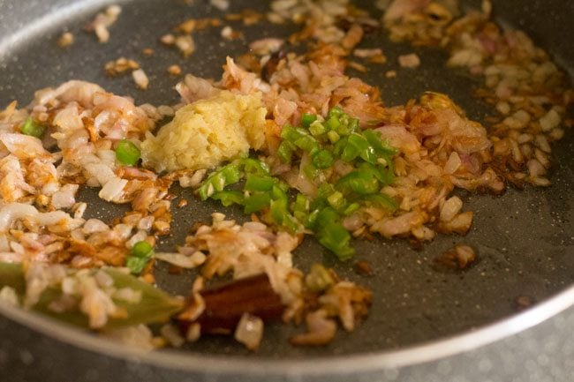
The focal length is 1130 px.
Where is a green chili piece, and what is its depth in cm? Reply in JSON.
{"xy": [358, 183], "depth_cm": 34.7}
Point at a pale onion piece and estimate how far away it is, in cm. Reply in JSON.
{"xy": [182, 259], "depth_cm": 33.5}
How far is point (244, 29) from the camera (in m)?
0.433
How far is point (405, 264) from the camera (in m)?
0.340
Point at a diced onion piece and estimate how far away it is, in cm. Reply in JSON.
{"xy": [249, 331], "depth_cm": 31.3}
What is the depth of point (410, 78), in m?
0.409
